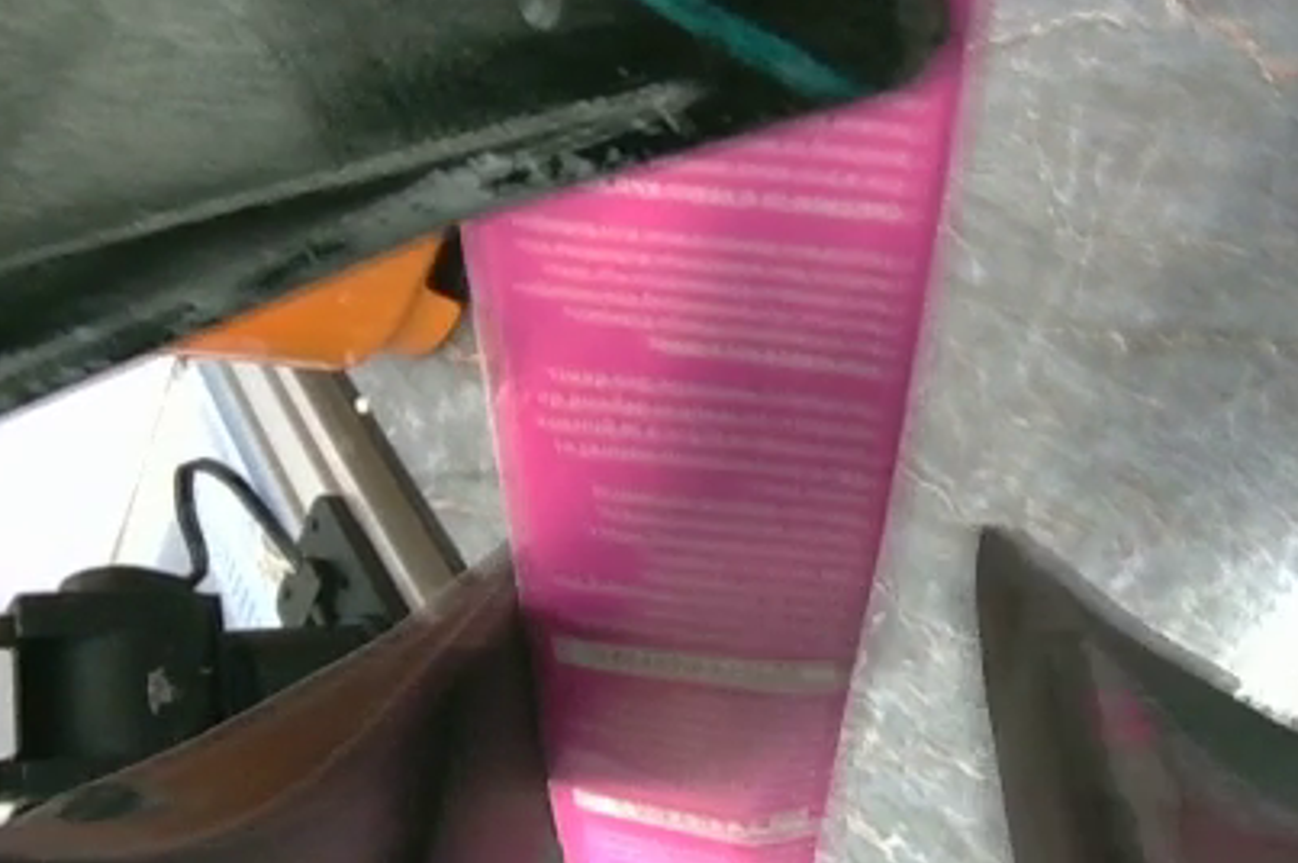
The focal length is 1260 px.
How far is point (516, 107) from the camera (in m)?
0.072
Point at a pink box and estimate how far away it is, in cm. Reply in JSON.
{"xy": [706, 317], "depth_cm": 8.9}
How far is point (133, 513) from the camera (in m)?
0.753
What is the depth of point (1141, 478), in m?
0.289
